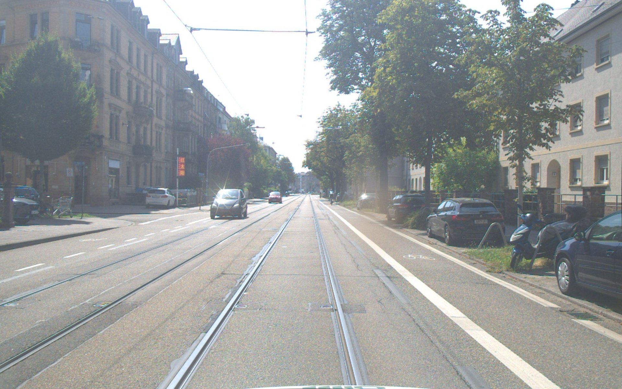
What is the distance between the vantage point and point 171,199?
43.0 m

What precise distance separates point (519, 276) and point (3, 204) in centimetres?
1701

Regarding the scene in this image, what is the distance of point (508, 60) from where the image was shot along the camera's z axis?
40.9 feet

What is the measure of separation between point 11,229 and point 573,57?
18174 millimetres

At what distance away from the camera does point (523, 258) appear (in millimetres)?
11598

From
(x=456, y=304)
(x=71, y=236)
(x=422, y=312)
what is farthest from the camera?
(x=71, y=236)

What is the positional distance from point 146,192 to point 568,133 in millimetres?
36354

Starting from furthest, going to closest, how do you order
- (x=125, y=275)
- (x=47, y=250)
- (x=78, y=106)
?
1. (x=78, y=106)
2. (x=47, y=250)
3. (x=125, y=275)

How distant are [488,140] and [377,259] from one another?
11729mm

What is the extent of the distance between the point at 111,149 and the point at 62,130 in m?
16.0

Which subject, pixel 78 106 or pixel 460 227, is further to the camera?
pixel 78 106

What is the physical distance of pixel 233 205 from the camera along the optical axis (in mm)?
29069

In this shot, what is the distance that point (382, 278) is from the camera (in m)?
9.69

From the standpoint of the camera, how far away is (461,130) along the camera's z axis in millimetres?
23705

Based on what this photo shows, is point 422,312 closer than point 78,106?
Yes

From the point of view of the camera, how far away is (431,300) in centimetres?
772

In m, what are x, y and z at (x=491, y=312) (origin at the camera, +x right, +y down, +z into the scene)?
(2.41, 1.59, 7.18)

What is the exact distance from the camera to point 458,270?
11.3 metres

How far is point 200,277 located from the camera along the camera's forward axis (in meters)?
9.20

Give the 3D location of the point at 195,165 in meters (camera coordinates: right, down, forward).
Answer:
(-15.65, -3.25, 67.90)

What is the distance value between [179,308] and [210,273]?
285 centimetres

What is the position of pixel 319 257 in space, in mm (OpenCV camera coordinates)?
(90, 1486, 12390)

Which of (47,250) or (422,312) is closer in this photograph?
(422,312)
